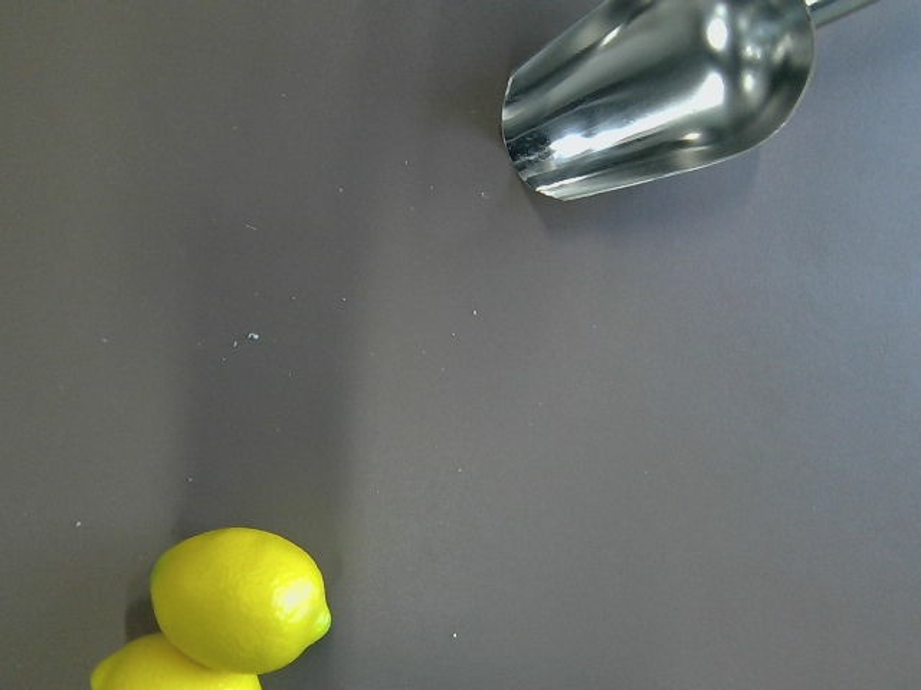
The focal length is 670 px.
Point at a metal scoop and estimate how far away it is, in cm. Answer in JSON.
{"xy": [664, 94], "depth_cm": 32.8}
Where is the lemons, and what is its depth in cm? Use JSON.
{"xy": [238, 598], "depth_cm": 31.2}
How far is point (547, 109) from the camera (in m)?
0.334
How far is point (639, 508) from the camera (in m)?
0.366
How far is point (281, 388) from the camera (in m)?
0.359
